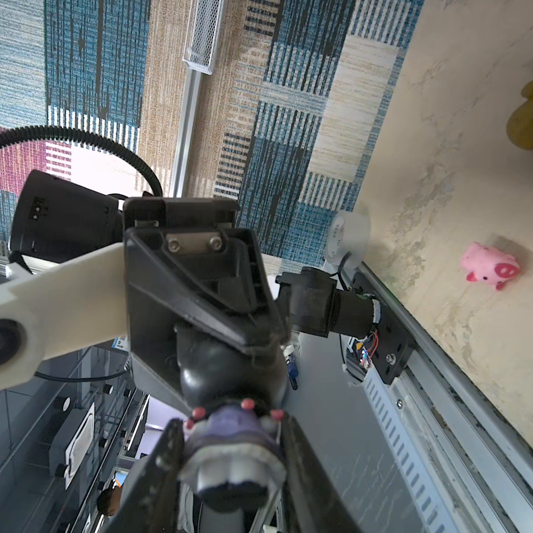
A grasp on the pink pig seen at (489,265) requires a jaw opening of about 0.03 m.
